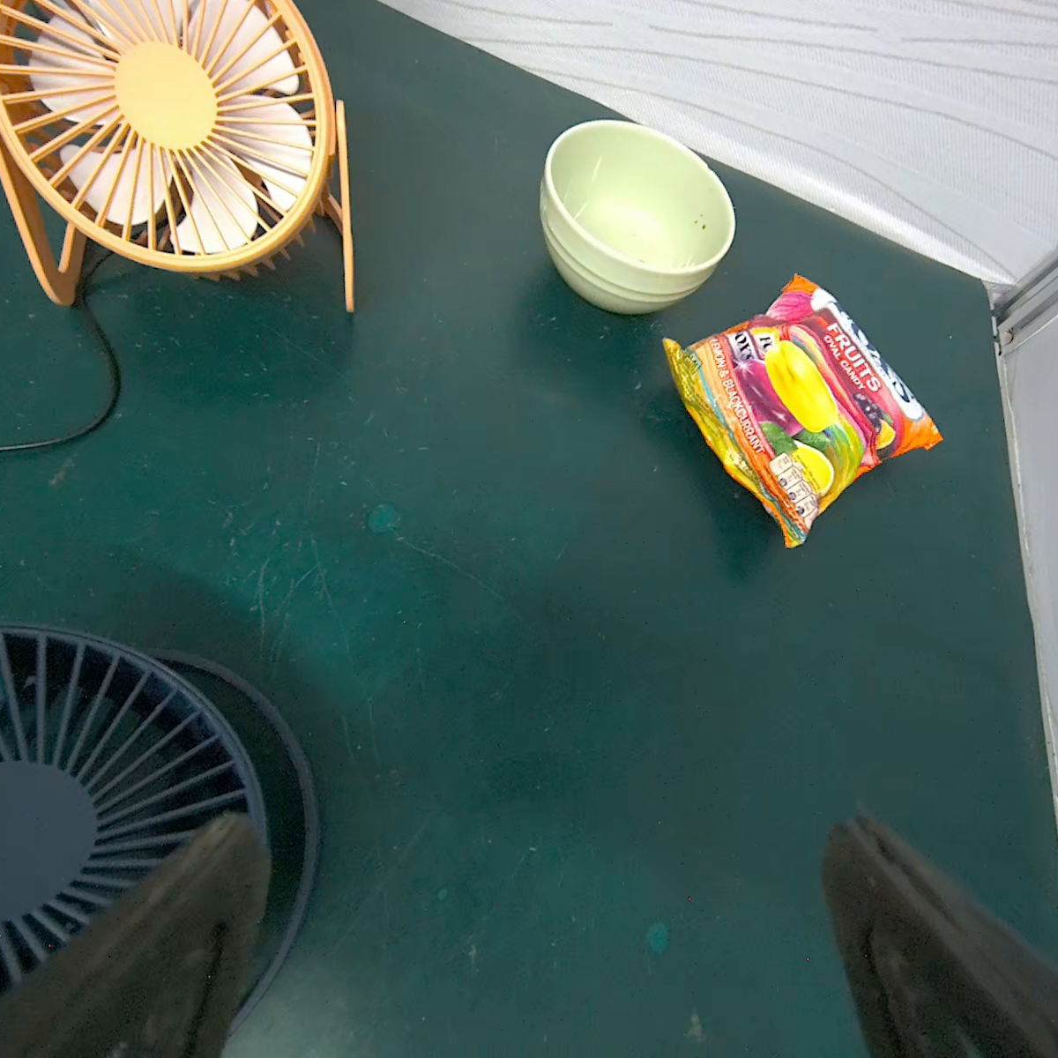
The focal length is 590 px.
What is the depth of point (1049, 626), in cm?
42.1
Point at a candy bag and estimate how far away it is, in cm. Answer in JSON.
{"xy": [800, 406], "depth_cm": 33.6}
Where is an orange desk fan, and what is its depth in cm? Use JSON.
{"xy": [165, 119], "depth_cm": 26.0}
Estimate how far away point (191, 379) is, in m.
0.31
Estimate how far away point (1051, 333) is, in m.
0.50
